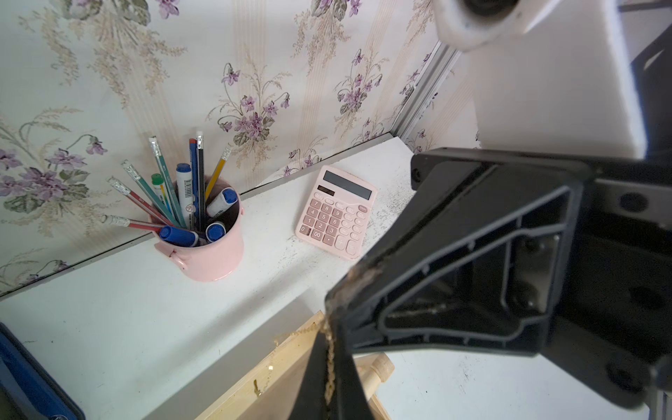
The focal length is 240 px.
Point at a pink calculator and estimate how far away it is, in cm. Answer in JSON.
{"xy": [337, 209], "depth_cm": 43.6}
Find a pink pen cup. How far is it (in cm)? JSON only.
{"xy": [206, 263], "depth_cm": 28.3}
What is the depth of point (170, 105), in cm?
26.4
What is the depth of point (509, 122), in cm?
10.0
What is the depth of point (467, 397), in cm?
35.7
